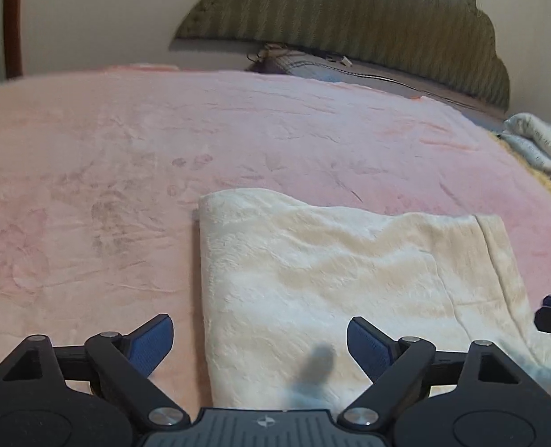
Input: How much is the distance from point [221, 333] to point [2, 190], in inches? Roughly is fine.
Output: I get 11 in.
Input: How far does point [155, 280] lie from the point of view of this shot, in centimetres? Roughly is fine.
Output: I'd estimate 22 cm.
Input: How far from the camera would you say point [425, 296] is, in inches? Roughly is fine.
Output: 9 in.
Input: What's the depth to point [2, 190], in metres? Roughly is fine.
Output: Close to 0.25 m.
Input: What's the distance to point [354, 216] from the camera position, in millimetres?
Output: I'd say 267 mm.
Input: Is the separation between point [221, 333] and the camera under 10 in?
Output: Yep
